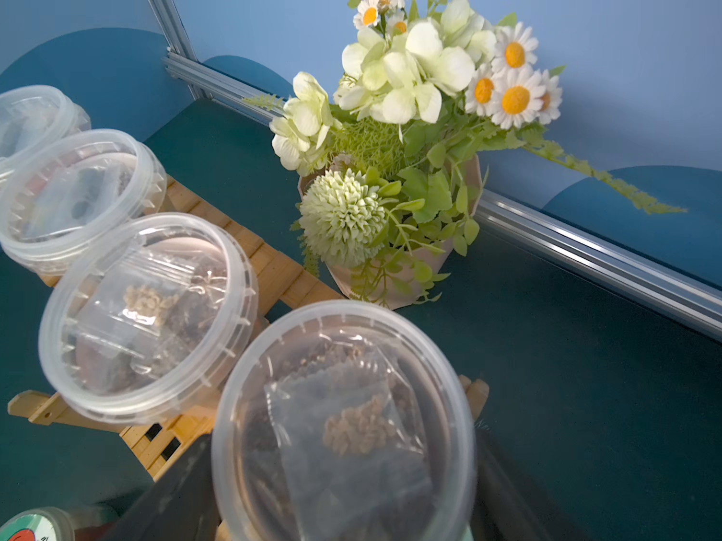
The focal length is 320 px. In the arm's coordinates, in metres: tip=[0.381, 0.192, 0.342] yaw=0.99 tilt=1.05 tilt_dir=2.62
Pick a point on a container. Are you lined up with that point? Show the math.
Container: at (29, 116)
Where the gripper would land if it went straight down: (357, 489)
Error right in the picture ≈ -0.169 m
Error up in the picture ≈ 0.151 m
Picture right, in the arm's axes = (cos(yaw), sin(yaw)) = (cos(0.99), sin(0.99)) = (0.549, 0.836)
Picture up, in the arm's axes = (-sin(yaw), cos(yaw)) = (-0.836, 0.549)
Move = error right * picture right + error up * picture up = -0.169 * (0.549, 0.836) + 0.151 * (-0.836, 0.549) = (-0.219, -0.058) m
New position = tip + move = (0.381, 0.192) + (-0.219, -0.058) = (0.162, 0.134) m
Length of the move = sqrt((-0.219)^2 + (-0.058)^2) = 0.227 m
Lined up (within 0.02 m)? 0.227 >= 0.02, so no
